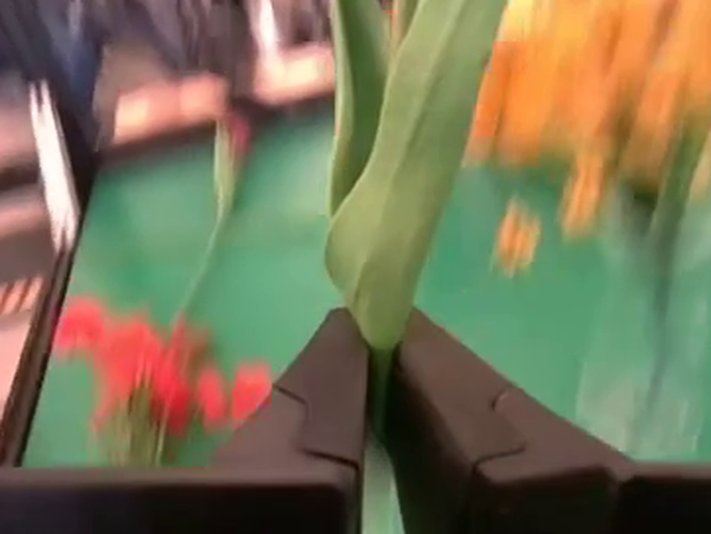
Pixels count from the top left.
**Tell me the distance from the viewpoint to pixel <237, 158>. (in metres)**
0.668 m

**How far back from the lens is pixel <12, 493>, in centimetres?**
3.4 cm

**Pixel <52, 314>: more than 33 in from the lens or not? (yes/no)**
no

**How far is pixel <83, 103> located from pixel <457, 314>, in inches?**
18.2 in

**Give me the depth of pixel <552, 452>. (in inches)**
2.5 in

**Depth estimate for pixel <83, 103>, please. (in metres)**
0.651 m

